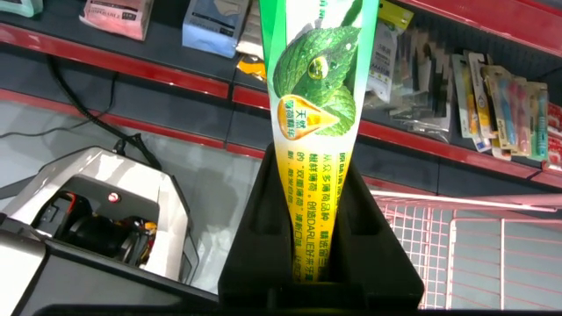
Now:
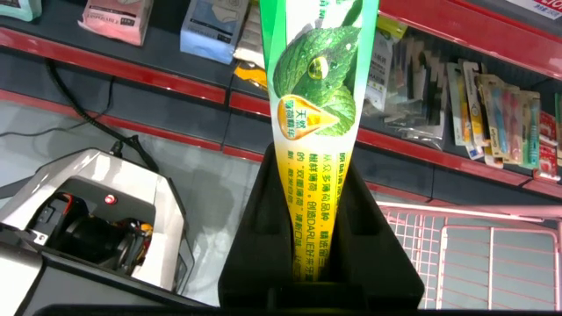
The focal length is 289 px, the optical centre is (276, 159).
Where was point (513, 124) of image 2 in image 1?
[520, 115]
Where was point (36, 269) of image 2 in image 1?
[39, 258]
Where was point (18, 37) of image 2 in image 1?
[20, 33]
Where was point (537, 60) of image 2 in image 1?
[552, 41]
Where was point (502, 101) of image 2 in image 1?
[509, 92]
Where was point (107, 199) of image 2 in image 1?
[110, 197]
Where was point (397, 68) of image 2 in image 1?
[402, 59]
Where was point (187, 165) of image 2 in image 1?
[190, 163]
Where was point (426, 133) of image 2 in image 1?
[432, 126]
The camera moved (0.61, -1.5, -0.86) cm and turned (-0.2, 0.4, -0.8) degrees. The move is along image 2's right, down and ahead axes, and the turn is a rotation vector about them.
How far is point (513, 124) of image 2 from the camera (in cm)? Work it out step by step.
Match in image 1: (520, 115)
Lens distortion: small
With the camera's turn undone = (520, 115) rotated by (0.2, -0.4, 0.8) degrees = (517, 118)
Shift in y = 118 - 124 = -6 px, too small to triangulate
Estimated depth ≈ 78.2 cm
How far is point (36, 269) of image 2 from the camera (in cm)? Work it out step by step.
Match in image 1: (39, 258)
Lens distortion: small
With the camera's turn undone = (39, 258) rotated by (0.2, -0.4, 0.8) degrees = (35, 254)
Shift in y = 254 - 269 = -15 px
Pixels from centre = 254 - 159 = 95 px
Depth = (focal length * move down - pixels from centre * move ahead) / shift = (289 * (-1.5) - 95 * (-0.86)) / (-15) = (-433.5 - (-81.7)) / (-15) = -351.8 / (-15) = 23.5 cm
